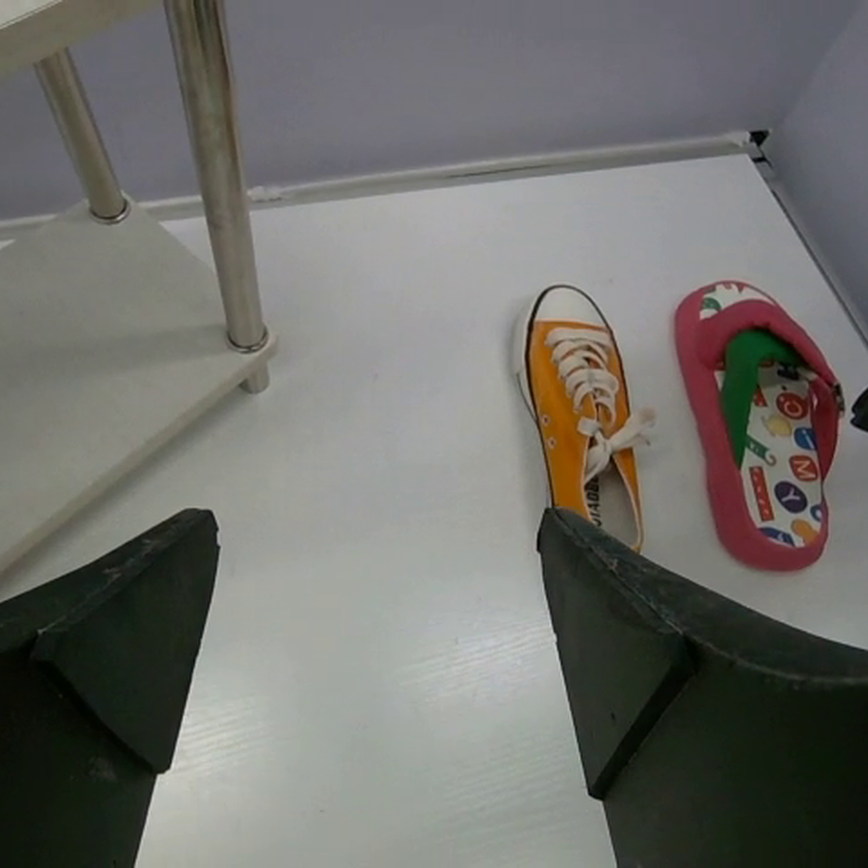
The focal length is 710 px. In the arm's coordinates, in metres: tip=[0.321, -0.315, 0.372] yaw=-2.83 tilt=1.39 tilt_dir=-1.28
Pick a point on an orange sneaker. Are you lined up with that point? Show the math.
Orange sneaker: pixel (570, 371)
Spot straight below the gripper: (330, 727)
Error right in the image ≈ 0.165 m
Error up in the image ≈ 0.240 m
Image right, in the arm's axes = (cos(yaw), sin(yaw)) = (cos(-2.83), sin(-2.83)) = (-0.952, -0.307)
Image up, in the arm's axes = (-sin(yaw), cos(yaw)) = (0.307, -0.952)
Move = error right × image right + error up × image up = 0.165 × (-0.952, -0.307) + 0.240 × (0.307, -0.952) = (-0.083, -0.279) m
New position = tip + move = (0.321, -0.315) + (-0.083, -0.279) = (0.238, -0.594) m
Distance to move = √((-0.083)² + (-0.279)²) = 0.291 m
Lined up (within 0.02 m)? 0.291 ≥ 0.02, so no
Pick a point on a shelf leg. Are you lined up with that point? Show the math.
Shelf leg: pixel (205, 85)
Spot straight below the gripper: (330, 727)
Error right in the image ≈ -0.073 m
Error up in the image ≈ 0.233 m
Image right, in the arm's axes = (cos(yaw), sin(yaw)) = (cos(-2.83), sin(-2.83)) = (-0.952, -0.307)
Image up, in the arm's axes = (-sin(yaw), cos(yaw)) = (0.307, -0.952)
Move = error right × image right + error up × image up = -0.073 × (-0.952, -0.307) + 0.233 × (0.307, -0.952) = (0.141, -0.199) m
New position = tip + move = (0.321, -0.315) + (0.141, -0.199) = (0.462, -0.514) m
Distance to move = √(0.141² + (-0.199)²) = 0.244 m
Lined up (within 0.02 m)? 0.244 ≥ 0.02, so no
